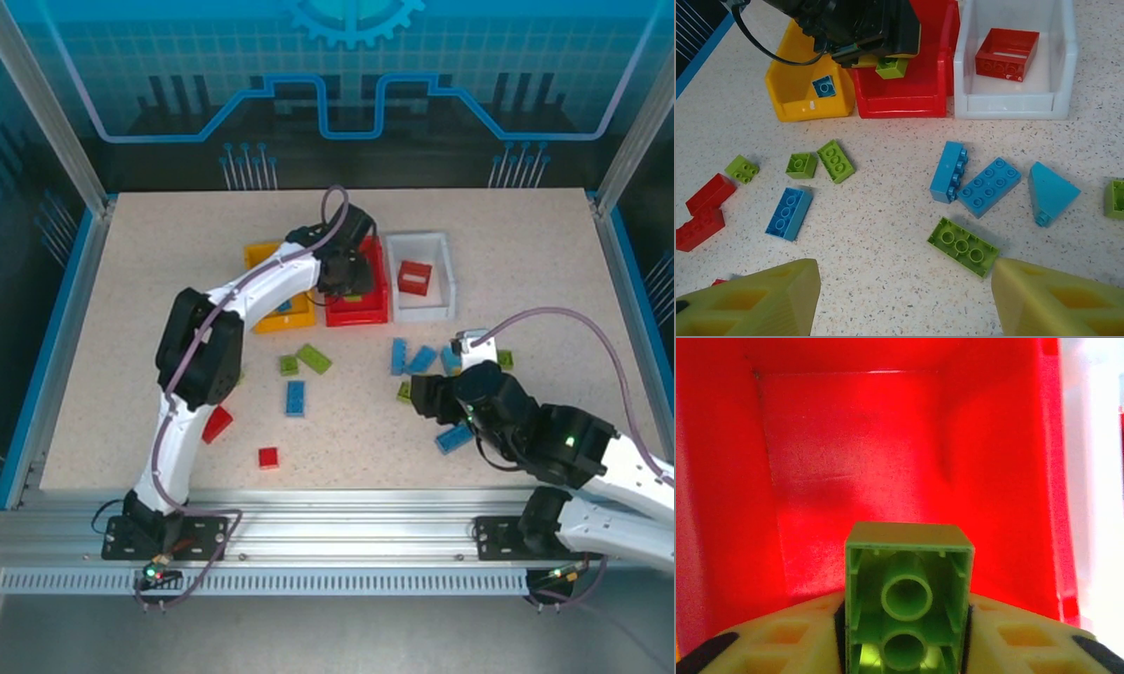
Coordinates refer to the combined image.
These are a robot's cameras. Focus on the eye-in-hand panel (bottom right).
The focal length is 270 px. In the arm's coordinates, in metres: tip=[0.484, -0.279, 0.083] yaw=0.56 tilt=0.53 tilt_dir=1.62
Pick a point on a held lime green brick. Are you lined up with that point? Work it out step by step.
Held lime green brick: pixel (908, 576)
Where the gripper would land: (903, 605)
Error right in the picture ≈ -0.005 m
Error up in the picture ≈ 0.016 m
Picture right, in the arm's axes = (cos(yaw), sin(yaw)) = (cos(0.56), sin(0.56)) = (0.847, 0.531)
Picture up, in the arm's axes = (-sin(yaw), cos(yaw)) = (-0.531, 0.847)
Move = error right × picture right + error up × picture up = -0.005 × (0.847, 0.531) + 0.016 × (-0.531, 0.847) = (-0.013, 0.011) m
New position = tip + move = (0.484, -0.279) + (-0.013, 0.011) = (0.471, -0.268) m
Distance to move = √((-0.013)² + 0.011²) = 0.017 m
Lined up (within 0.02 m)? 0.017 < 0.02, so yes
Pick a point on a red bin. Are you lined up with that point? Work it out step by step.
Red bin: pixel (850, 478)
Where the gripper would land: (903, 605)
Error right in the picture ≈ -0.013 m
Error up in the picture ≈ 0.048 m
Picture right, in the arm's axes = (cos(yaw), sin(yaw)) = (cos(0.56), sin(0.56)) = (0.847, 0.531)
Picture up, in the arm's axes = (-sin(yaw), cos(yaw)) = (-0.531, 0.847)
Move = error right × picture right + error up × picture up = -0.013 × (0.847, 0.531) + 0.048 × (-0.531, 0.847) = (-0.036, 0.034) m
New position = tip + move = (0.484, -0.279) + (-0.036, 0.034) = (0.448, -0.245) m
Distance to move = √((-0.036)² + 0.034²) = 0.050 m
Lined up (within 0.02 m)? 0.050 ≥ 0.02, so no
